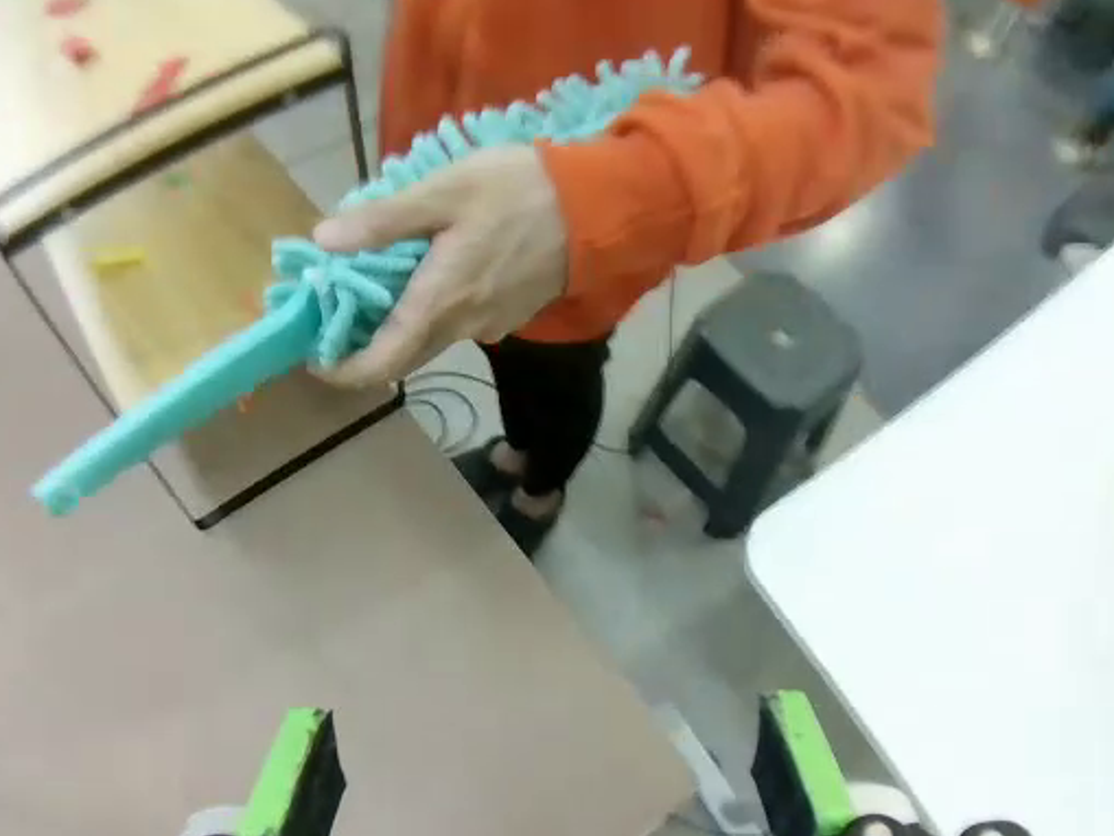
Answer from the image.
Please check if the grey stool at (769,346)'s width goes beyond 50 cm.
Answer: no
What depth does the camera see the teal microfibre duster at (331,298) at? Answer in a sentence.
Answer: In camera coordinates, the teal microfibre duster at (331,298) has a depth of 357 mm.
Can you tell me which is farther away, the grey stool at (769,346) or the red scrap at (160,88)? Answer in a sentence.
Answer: Measured from the camera, the farther of the grey stool at (769,346) and the red scrap at (160,88) is the grey stool.
